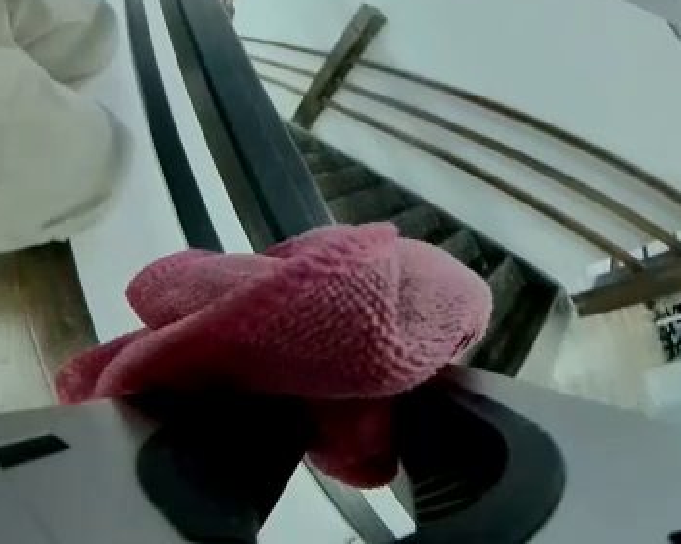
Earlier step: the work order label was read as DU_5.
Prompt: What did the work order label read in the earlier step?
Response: The work order label read DU_5.

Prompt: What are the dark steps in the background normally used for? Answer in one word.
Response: Climbing

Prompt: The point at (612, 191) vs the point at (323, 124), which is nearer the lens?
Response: point at (612, 191)

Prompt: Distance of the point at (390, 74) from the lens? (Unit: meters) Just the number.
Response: 1.59

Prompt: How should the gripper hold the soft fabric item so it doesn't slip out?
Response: Pinch a thick fold of it firmly and keep the grip closed while moving.

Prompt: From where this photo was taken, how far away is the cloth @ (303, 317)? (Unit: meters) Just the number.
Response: 0.07

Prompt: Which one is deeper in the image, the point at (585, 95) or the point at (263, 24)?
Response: point at (263, 24)

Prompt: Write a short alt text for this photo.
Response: A gripper holds a bunched-up pink cloth, with a dark staircase and railings in the background.

